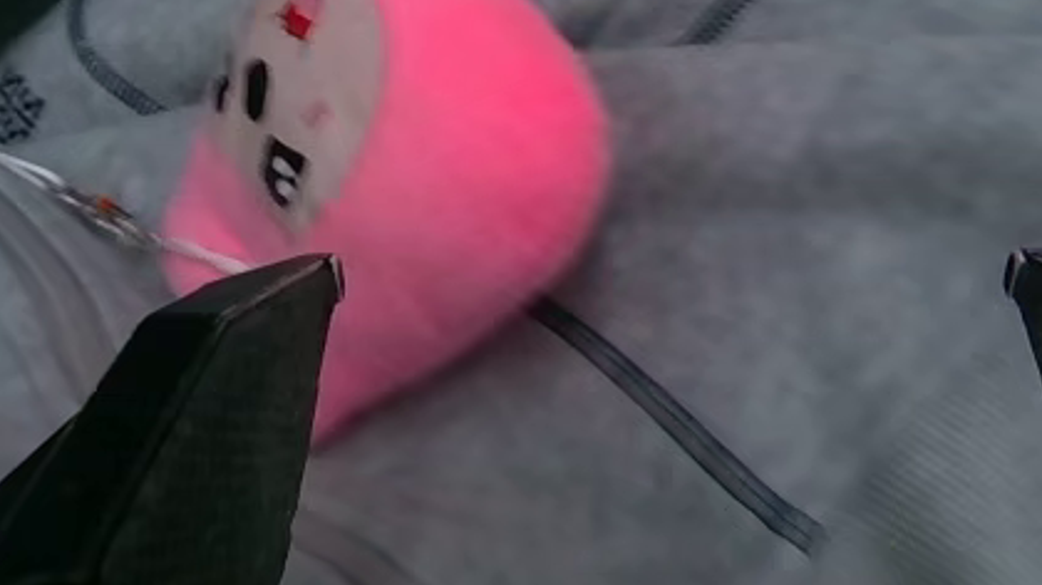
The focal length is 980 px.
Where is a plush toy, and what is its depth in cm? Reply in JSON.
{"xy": [405, 125], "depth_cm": 14.3}
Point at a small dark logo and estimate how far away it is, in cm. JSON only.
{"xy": [18, 105], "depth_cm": 24.8}
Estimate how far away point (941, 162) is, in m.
0.160
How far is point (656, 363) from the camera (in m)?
0.161
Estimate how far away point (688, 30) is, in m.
0.199
